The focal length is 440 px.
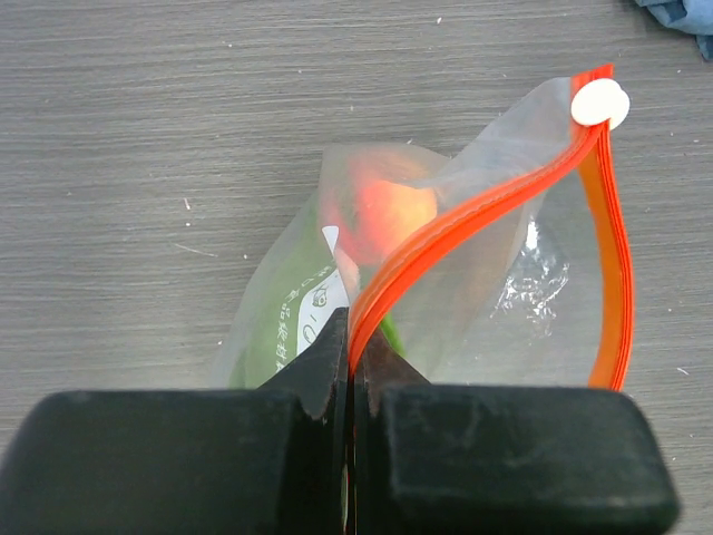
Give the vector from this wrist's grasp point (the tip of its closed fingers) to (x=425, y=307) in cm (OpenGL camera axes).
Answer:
(5.8, -1.4, -20.5)

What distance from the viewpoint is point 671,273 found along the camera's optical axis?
1.192 feet

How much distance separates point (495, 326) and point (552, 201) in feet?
0.38

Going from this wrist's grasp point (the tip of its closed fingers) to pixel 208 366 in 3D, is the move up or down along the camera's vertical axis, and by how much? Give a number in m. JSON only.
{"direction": "down", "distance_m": 0.061}

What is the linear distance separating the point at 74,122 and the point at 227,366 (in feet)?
0.81

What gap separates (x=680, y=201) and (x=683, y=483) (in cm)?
23.2

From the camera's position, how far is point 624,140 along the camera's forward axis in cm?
37.4

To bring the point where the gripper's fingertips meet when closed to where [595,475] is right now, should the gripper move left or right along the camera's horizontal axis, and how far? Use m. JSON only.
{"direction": "right", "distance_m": 0.019}

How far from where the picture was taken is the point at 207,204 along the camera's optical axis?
364 mm

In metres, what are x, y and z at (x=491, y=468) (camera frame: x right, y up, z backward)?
(0.010, -0.014, -0.031)

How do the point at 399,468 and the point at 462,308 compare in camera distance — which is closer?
the point at 399,468

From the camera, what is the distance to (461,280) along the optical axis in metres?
0.36

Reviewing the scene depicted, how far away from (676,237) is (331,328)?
14.58 inches

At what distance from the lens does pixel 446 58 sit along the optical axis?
379 mm

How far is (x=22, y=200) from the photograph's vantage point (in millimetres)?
362

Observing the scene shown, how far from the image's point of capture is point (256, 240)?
36.2 centimetres

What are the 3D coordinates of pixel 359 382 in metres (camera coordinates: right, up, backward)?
(0.001, -0.023, -0.089)

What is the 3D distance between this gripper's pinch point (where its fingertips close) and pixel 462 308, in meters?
0.23

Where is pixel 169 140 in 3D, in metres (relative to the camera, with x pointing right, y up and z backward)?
(-0.159, 0.109, -0.369)

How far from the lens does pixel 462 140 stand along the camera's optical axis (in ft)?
1.22

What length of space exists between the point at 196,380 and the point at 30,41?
32.7 cm

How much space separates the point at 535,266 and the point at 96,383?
374mm

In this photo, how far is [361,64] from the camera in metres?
0.38
